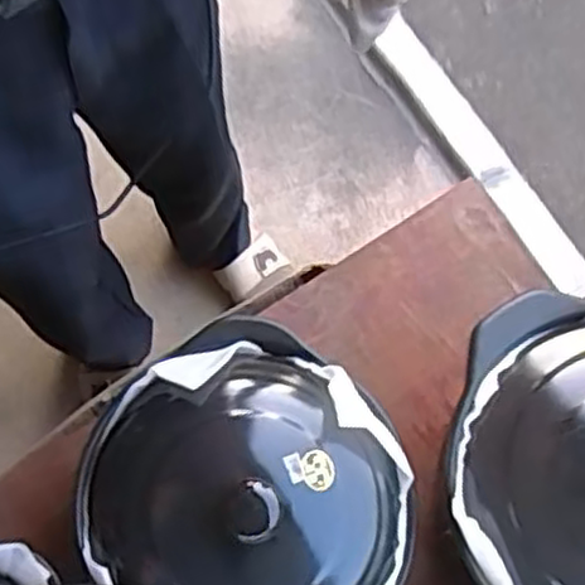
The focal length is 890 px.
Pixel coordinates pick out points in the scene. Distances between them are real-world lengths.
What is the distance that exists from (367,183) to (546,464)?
822 mm

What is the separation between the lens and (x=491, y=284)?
32.84 inches

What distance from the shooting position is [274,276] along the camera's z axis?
131.4 cm

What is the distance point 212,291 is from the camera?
1.35 metres

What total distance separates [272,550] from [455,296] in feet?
1.04

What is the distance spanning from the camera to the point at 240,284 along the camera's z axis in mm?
1306

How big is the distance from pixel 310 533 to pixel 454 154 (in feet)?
2.83

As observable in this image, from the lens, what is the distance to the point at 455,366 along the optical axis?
2.696 feet

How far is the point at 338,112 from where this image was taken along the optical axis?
144.8cm

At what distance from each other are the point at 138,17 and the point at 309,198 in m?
0.78

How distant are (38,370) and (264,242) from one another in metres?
0.38

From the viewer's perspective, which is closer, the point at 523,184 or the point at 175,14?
the point at 175,14

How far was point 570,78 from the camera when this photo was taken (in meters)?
1.45

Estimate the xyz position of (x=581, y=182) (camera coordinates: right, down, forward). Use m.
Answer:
(0.453, -0.170, 1.436)

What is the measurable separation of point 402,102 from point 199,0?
799 mm

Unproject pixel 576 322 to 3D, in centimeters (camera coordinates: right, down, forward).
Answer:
(22.5, 2.5, 71.7)

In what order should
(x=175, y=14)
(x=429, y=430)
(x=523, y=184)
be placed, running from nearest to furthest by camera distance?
(x=175, y=14) < (x=429, y=430) < (x=523, y=184)

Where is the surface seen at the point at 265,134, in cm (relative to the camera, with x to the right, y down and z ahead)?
(-4.4, -24.7, 143.2)

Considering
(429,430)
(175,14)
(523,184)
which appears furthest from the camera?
(523,184)

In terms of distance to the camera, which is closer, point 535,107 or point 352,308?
point 352,308

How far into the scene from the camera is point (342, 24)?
146.5 centimetres

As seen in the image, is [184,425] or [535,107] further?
[535,107]

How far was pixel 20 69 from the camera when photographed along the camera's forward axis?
0.60 meters
